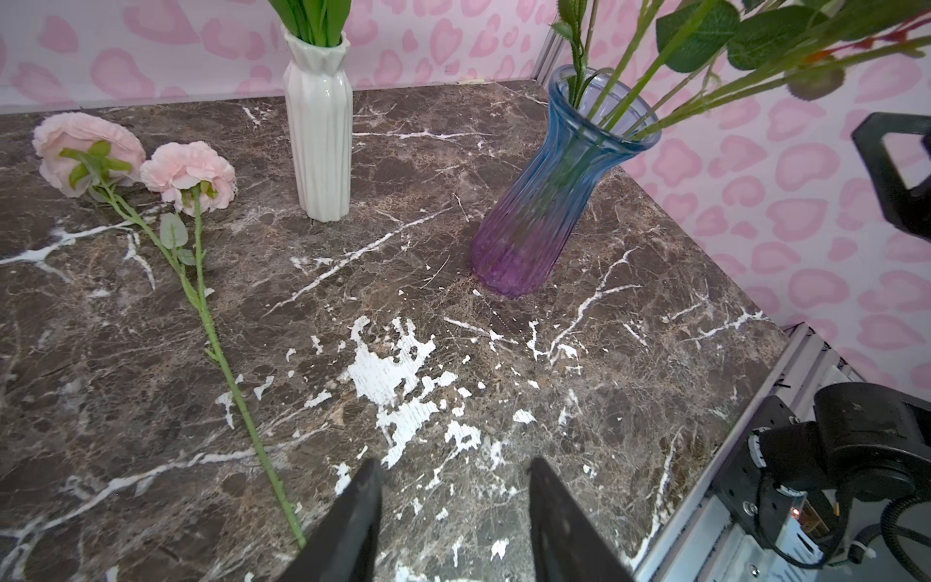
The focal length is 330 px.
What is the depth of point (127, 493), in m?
0.23
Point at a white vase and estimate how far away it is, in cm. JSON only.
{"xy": [318, 91], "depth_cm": 28.1}
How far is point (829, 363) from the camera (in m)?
0.54
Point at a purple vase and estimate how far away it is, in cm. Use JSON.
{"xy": [525, 229], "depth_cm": 33.8}
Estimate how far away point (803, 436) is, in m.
0.35
